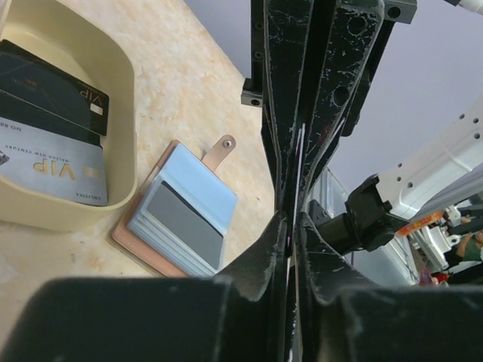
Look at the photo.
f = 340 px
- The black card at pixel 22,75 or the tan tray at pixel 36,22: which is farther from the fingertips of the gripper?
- the tan tray
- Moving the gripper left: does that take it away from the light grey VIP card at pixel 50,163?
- no
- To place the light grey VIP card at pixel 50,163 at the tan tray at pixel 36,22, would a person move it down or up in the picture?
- up
